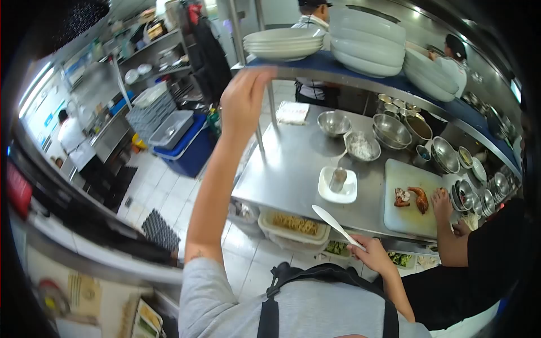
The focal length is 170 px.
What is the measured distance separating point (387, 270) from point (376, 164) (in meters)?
0.56

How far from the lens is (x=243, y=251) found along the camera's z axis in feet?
4.43

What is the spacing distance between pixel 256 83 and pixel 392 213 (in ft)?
2.05

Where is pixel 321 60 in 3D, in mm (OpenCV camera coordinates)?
(152, -354, 426)

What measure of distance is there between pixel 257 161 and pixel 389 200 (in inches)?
24.00

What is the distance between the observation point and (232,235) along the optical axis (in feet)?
4.84

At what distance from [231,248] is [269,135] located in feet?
3.33

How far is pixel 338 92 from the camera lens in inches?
44.22

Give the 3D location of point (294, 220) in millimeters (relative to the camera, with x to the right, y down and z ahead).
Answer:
(120, 232, 902)

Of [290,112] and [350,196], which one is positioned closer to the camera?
[350,196]

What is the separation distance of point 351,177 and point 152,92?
2064 mm

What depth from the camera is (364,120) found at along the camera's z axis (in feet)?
5.05

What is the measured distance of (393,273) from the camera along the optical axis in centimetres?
27.3

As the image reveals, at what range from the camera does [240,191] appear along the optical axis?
71.4 centimetres

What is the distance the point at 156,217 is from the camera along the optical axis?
162.0 cm

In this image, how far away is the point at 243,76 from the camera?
0.23m

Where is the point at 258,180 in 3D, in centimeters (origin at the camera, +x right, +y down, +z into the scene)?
(-5.7, 1.8, 75.3)

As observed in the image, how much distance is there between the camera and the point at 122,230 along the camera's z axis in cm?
146.7

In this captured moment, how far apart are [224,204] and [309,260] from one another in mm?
1226
